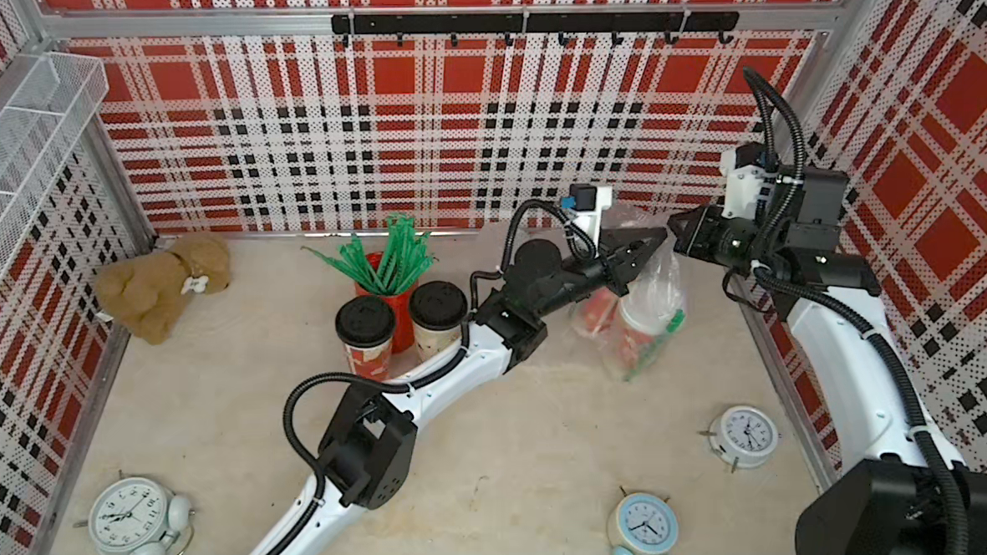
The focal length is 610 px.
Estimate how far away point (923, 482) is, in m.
0.451
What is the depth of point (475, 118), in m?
1.083
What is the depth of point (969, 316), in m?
0.730
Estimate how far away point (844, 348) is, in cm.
51.2
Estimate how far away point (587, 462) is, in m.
0.932
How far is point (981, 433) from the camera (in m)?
0.721
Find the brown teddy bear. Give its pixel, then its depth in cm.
(148, 293), 99.3 cm
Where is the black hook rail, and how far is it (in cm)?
(440, 22), 89.6 cm
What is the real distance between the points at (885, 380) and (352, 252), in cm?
66.4
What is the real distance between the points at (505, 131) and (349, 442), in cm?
66.5
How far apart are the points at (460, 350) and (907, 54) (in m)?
0.727
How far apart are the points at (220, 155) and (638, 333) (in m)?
0.789
